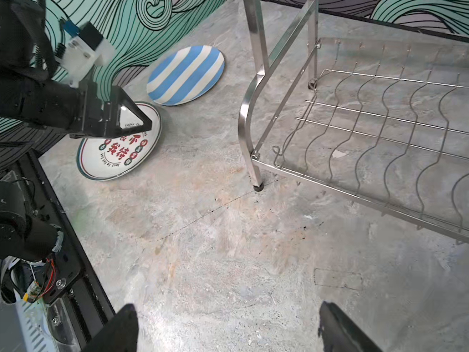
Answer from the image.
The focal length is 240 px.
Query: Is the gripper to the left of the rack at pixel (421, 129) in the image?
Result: Yep.
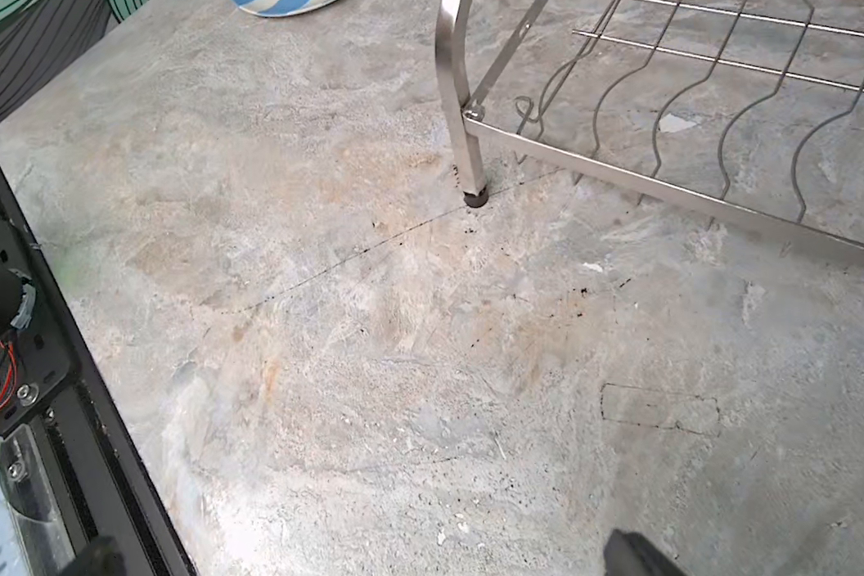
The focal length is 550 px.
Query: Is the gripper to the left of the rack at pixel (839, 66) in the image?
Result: Yep.
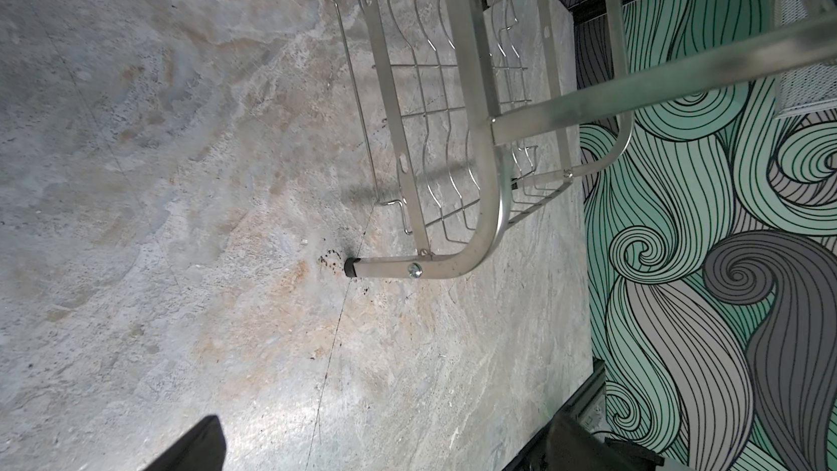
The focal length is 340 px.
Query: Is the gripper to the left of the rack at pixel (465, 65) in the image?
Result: Yep.
